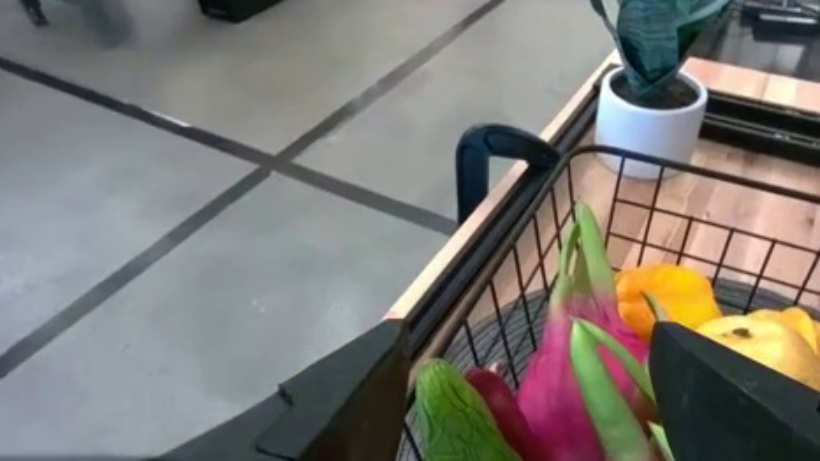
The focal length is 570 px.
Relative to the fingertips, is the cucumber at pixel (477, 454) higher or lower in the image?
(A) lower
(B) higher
A
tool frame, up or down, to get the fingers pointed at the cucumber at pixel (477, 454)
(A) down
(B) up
A
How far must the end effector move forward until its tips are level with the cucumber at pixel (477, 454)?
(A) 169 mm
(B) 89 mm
B
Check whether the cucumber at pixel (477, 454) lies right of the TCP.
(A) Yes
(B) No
B
